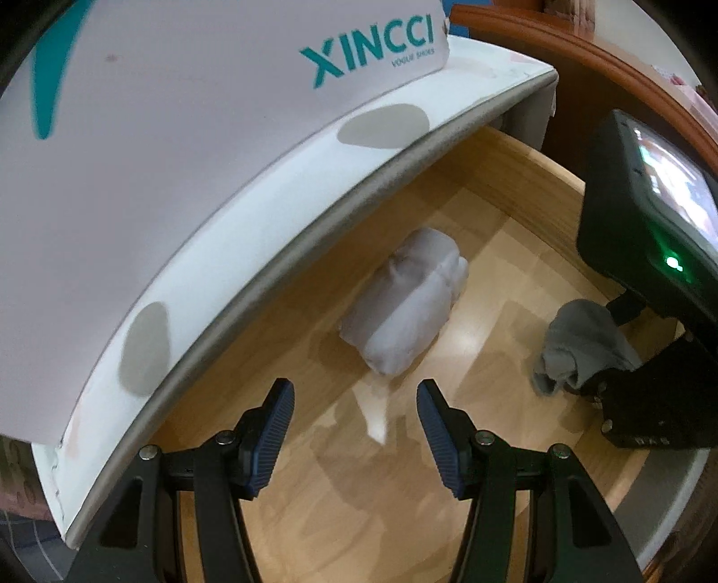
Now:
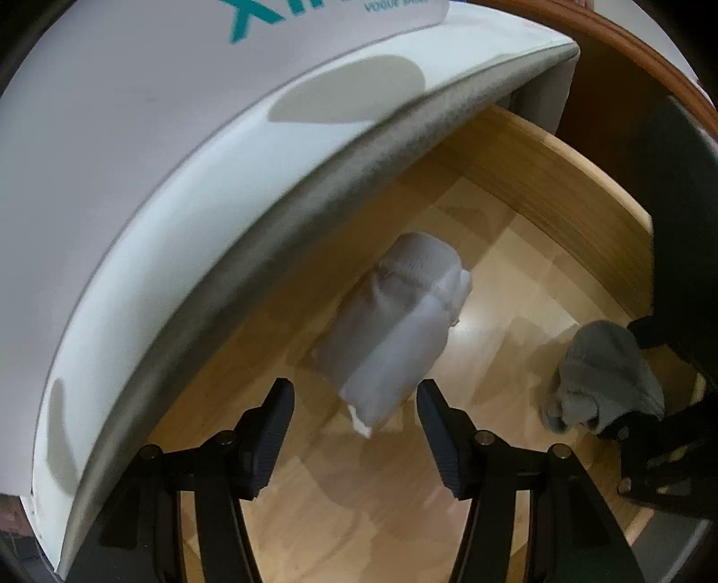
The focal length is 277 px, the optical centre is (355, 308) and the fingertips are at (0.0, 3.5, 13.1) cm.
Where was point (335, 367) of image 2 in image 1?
[359, 331]
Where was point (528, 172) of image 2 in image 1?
[517, 182]
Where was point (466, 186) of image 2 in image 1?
[467, 195]
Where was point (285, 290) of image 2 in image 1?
[314, 277]
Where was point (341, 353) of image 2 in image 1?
[362, 322]
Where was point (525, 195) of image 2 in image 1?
[515, 201]
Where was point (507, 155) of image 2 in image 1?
[499, 168]
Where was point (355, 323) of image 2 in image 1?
[376, 295]
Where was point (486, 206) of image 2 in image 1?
[483, 211]
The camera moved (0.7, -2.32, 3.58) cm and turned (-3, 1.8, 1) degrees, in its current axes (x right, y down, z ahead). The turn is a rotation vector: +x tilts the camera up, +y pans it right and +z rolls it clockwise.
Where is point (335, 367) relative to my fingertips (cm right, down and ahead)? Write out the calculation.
Same point in image 1: (359, 331)
Lens distortion: small
Without the rotation = (359, 331) rotated by (3, -1.8, -1) degrees = (351, 316)
Disparity in y = 316 - 367 = -51 px
Pixels from centre = 316 - 308 = 8 px
Depth = (focal length × move down - pixels from centre × move ahead) / disparity = (277 × (-2.32) - 8 × 3.58) / (-51) = (-642.64 - 28.64) / (-51) = -671.28 / (-51) = 13.2 cm
Right of the camera = (x - centre x) × depth / focal length = (335 - 355) × 13.2 / 277 = -1.0 cm
Down from the camera = (y - centre y) × depth / focal length = (367 - 308) × 13.2 / 277 = 2.8 cm
Offset = (right, down, depth) - fingertips = (-1.0, 2.8, 13.2) - (0.0, 3.5, 13.1) = (-1.0, -0.7, 0.1) cm
Between the fingers? yes
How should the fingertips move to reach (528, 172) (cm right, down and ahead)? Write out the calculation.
Same point in image 1: (517, 182)
Lens distortion: too large to triangulate
Depth ≈ 15.0 cm
Right of the camera ≈ 12.3 cm
Down from the camera ≈ -9.6 cm
Offset = (right, down, depth) - fingertips = (12.3, -9.6, 15.0) - (0.0, 3.5, 13.1) = (12.3, -13.1, 1.9) cm
Between the fingers? no
